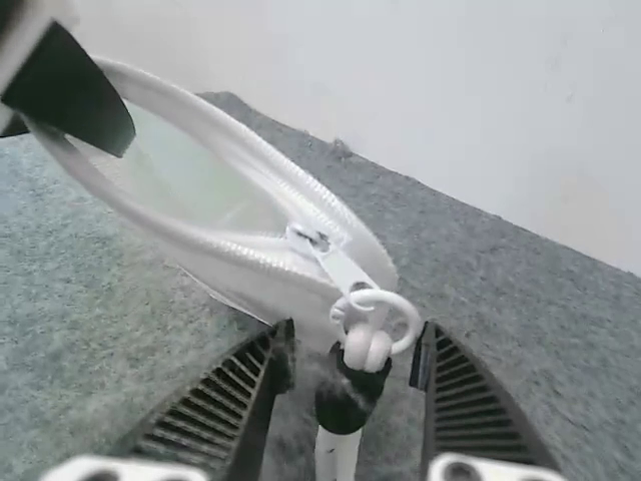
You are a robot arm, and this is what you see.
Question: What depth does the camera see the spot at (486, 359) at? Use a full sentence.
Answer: The spot at (486, 359) appears at a camera distance of 30.1 centimetres.

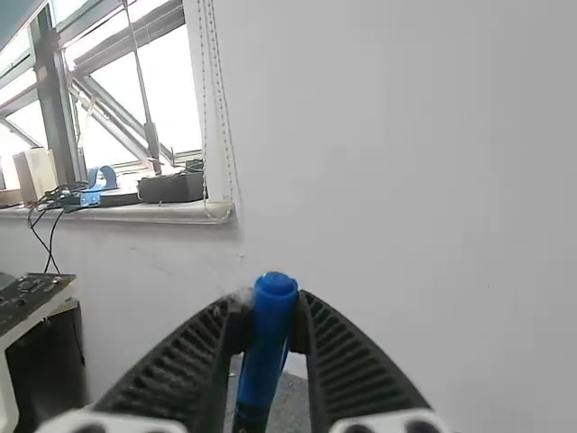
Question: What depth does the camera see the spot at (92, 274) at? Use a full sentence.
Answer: The spot at (92, 274) appears at a camera distance of 93.3 centimetres.

